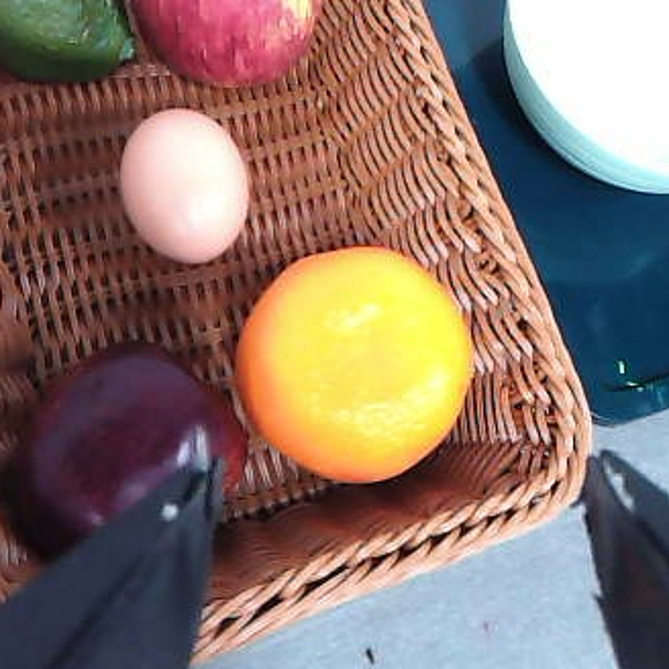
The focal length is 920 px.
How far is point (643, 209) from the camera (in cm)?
41.6
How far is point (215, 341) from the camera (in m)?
0.338
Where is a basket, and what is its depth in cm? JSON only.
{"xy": [11, 270], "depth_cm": 33.1}
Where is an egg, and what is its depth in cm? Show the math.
Location: (184, 180)
Opposite edges: (184, 109), (184, 262)
Span in pixels = 262 - 109 = 153 px
True span ≈ 5.6 cm
Depth = focal length * true span / span in pixels = 920 * 5.6 / 153 = 33.7 cm
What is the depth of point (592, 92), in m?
0.430
